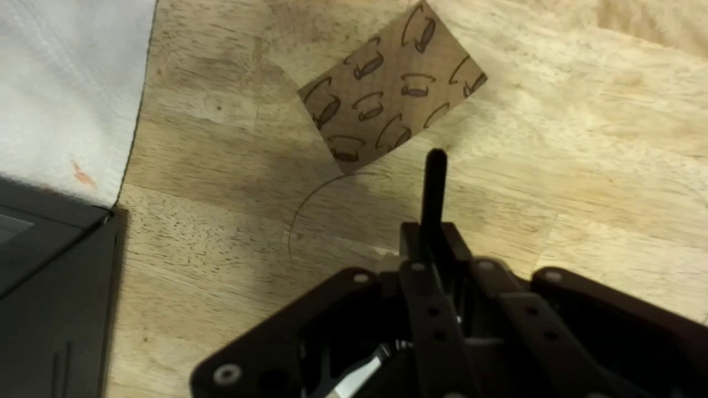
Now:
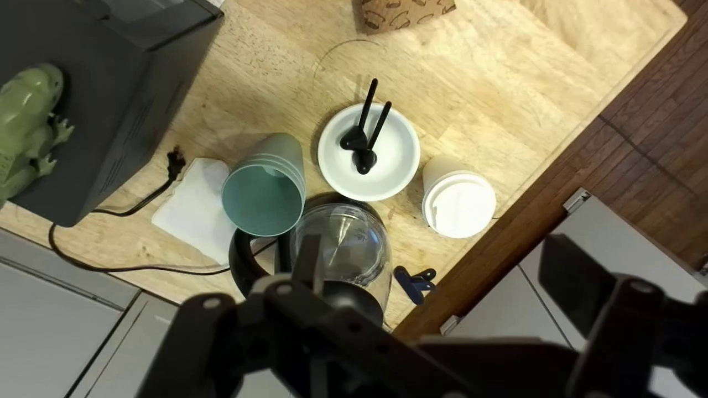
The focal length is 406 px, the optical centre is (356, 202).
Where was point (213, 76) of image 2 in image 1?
[144, 295]
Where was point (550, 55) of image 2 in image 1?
[688, 90]
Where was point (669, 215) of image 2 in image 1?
out of view
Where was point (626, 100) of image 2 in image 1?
out of view
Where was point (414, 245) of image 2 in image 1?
out of view
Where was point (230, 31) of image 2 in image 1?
[145, 228]
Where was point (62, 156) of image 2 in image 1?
out of view
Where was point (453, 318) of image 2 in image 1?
out of view
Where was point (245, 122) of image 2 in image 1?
[212, 345]
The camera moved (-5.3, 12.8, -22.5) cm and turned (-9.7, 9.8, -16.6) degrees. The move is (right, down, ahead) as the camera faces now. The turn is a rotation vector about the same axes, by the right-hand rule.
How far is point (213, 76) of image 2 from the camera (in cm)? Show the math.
Match in image 1: (144, 295)
Lens distortion: small
Without the rotation = (144, 295) rotated by (9.7, -9.8, 16.6) degrees = (40, 151)
Parallax in x = 40 - 213 = -173 px
Pixels from centre = 40 - 356 = -316 px
Depth = (focal length * move right - pixels from centre * move ahead) / parallax = (406 * (-5.3) - (-316) * (-22.5)) / (-173) = (-2151.8 - 7110) / (-173) = -9261.8 / (-173) = 53.5 cm
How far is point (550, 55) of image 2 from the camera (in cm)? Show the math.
Match in image 1: (688, 90)
Lens distortion: small
Without the rotation = (688, 90) rotated by (9.7, -9.8, 16.6) degrees = (621, 116)
Parallax in x = 621 - 550 = 71 px
Pixels from centre = 621 - 356 = 265 px
Depth = (focal length * move right - pixels from centre * move ahead) / parallax = (406 * (-5.3) - 265 * (-22.5)) / 71 = (-2151.8 - (-5962.5)) / 71 = 3810.7 / 71 = 53.7 cm
